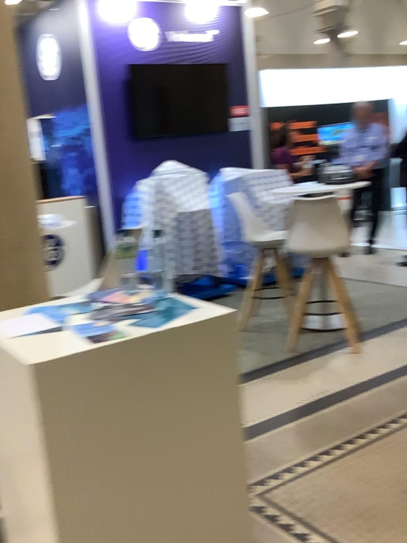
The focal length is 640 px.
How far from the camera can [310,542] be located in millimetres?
2367

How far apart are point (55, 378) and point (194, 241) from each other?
68cm

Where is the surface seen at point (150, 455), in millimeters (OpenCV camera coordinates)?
(-143, 492, 1704)

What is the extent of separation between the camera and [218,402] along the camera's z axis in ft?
5.86

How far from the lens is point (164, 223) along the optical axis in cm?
202

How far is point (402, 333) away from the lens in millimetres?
4589

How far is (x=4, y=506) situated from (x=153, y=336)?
2.93 ft

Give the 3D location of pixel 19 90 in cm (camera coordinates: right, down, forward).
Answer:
(-70, -69, 240)

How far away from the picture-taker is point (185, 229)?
2011 millimetres

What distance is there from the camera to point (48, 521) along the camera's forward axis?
1.58 m

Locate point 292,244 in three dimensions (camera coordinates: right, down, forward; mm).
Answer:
(600, -181, 4320)

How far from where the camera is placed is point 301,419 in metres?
3.39

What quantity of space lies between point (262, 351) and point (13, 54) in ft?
8.93

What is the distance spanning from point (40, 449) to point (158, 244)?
2.44 ft

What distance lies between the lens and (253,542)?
2362 mm

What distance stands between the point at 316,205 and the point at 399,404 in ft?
4.82

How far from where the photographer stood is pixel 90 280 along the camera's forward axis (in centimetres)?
268

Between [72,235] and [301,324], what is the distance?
2463mm
